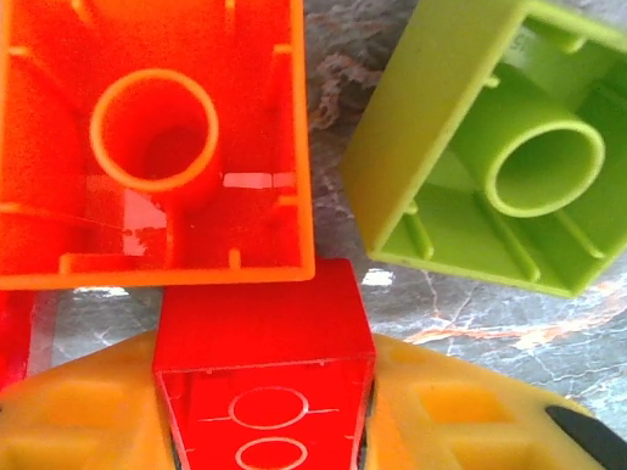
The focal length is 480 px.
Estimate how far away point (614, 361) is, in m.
0.116
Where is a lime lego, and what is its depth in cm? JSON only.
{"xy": [496, 166], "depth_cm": 5.2}
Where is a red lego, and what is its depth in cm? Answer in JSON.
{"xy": [264, 373], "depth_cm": 7.0}
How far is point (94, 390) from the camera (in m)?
0.070
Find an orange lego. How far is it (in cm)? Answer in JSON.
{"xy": [149, 129], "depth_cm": 6.4}
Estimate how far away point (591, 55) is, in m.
0.063
